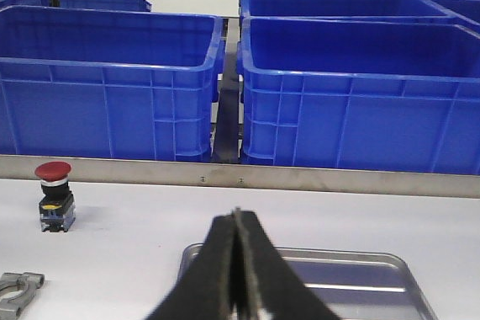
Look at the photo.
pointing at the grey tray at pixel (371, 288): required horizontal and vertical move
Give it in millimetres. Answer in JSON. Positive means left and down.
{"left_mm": -136, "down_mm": 217}
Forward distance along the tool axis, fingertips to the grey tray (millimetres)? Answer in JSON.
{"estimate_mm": 232}
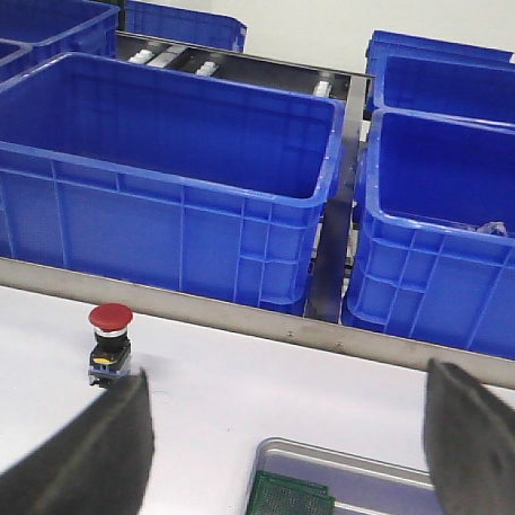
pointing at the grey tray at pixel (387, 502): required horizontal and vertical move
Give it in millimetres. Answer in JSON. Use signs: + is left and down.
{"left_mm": -85, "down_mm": 276}
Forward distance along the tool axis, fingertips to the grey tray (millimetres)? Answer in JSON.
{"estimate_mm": 260}
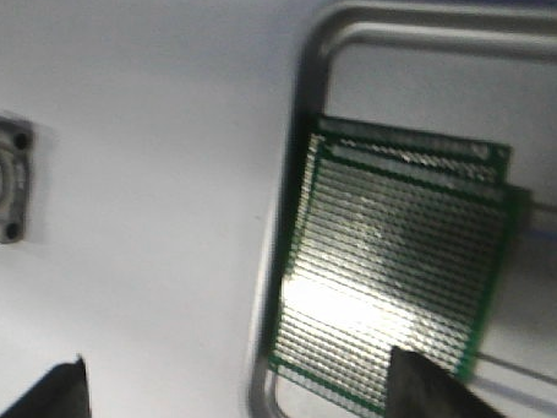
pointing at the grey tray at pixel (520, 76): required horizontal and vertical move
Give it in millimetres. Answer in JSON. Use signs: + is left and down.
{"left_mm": -74, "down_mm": -54}
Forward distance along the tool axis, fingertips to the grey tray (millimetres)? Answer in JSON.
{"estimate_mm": 66}
